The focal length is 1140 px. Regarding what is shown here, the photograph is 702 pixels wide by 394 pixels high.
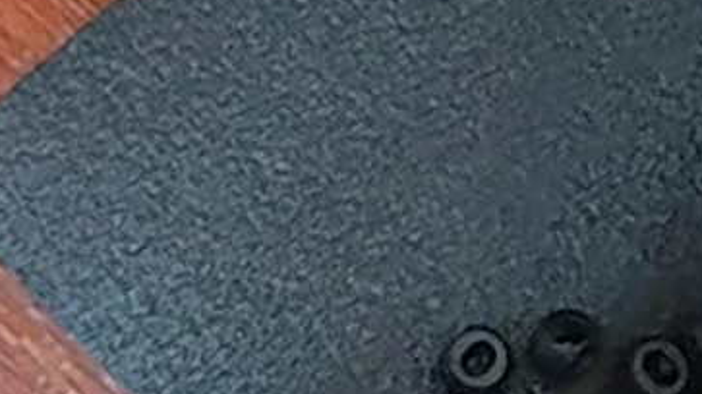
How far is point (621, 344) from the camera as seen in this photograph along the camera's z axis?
0.931 ft

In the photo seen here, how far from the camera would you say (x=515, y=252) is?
0.295m

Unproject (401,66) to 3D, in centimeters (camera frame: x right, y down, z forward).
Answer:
(1.4, -3.5, 30.9)

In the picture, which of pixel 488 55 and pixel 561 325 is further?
pixel 488 55

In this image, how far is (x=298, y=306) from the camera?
28.9cm

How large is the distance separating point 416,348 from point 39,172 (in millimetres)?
108

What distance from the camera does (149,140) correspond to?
0.301 m

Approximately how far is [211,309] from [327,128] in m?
0.057

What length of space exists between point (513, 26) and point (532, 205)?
0.052 metres

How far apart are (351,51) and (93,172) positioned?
0.076 metres

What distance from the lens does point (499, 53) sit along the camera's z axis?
1.022 feet

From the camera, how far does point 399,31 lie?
0.312 meters

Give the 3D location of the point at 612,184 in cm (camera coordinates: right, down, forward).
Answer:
(6.9, -0.3, 30.1)

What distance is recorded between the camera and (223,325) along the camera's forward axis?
0.288 metres

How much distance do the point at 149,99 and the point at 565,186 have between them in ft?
0.369

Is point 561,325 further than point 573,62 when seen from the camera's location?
No

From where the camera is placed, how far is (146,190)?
0.297 meters

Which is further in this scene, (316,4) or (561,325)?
(316,4)

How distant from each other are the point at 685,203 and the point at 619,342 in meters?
0.043

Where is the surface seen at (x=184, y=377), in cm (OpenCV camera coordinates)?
(-4.1, 4.5, 28.4)

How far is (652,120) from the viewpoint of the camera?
0.306 m
